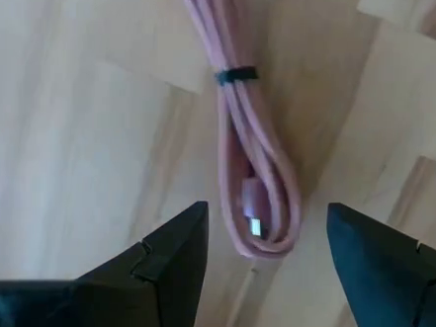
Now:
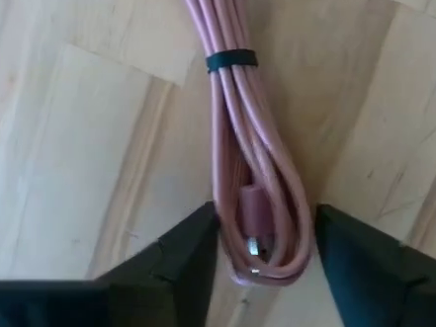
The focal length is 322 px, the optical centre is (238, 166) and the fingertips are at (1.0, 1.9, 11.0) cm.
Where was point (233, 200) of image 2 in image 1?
[237, 191]
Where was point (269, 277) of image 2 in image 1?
[267, 251]
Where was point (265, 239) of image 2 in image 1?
[264, 220]
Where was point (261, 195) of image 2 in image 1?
[260, 186]
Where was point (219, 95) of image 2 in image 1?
[225, 106]
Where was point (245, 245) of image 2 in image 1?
[248, 225]
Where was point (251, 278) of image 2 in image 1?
[253, 252]
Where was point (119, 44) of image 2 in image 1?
[144, 59]
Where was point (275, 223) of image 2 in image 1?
[270, 210]
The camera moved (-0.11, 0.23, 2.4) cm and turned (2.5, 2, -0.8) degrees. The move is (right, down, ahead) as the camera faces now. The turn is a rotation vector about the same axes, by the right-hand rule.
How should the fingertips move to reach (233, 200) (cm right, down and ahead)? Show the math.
In image 1: (237, 191)
Lens distortion: small
Without the rotation = (237, 191) rotated by (-2.5, -2, 0.8) degrees = (225, 205)
Shift in x = 225 − 233 = -8 px, too small to triangulate
Depth ≈ 9.6 cm
Right of the camera = (x − centre x) × depth ÷ focal length = (233 − 238) × 9.6 ÷ 322 = -0.1 cm
Down from the camera = (y − centre y) × depth ÷ focal length = (200 − 166) × 9.6 ÷ 322 = 1.0 cm
From the fingertips = (right, down, depth) − fingertips = (-0.1, 1.0, 9.6) − (1.0, 1.9, 11.0) = (-1.1, -0.9, -1.4) cm
Between the fingers? maybe
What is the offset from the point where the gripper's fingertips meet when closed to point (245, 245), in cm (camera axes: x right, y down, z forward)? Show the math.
In image 1: (248, 225)
Lens distortion: small
Without the rotation = (248, 225) rotated by (-2.5, -2, 0.8) degrees = (236, 240)
Shift in x = 236 − 245 = -9 px, too small to triangulate
Depth ≈ 9.6 cm
Right of the camera = (x − centre x) × depth ÷ focal length = (245 − 238) × 9.6 ÷ 322 = 0.2 cm
Down from the camera = (y − centre y) × depth ÷ focal length = (245 − 166) × 9.6 ÷ 322 = 2.4 cm
From the fingertips = (right, down, depth) − fingertips = (0.2, 2.4, 9.6) − (1.0, 1.9, 11.0) = (-0.8, 0.5, -1.4) cm
Between the fingers? yes
